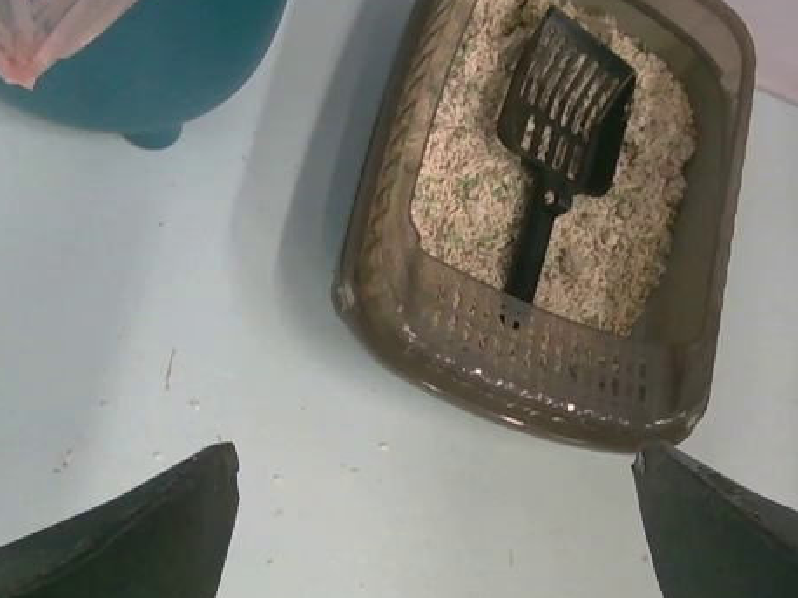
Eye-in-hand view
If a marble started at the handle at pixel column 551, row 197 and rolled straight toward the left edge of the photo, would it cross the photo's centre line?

yes

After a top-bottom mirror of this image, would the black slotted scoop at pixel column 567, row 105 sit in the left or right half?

right

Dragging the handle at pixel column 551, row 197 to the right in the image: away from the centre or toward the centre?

away from the centre

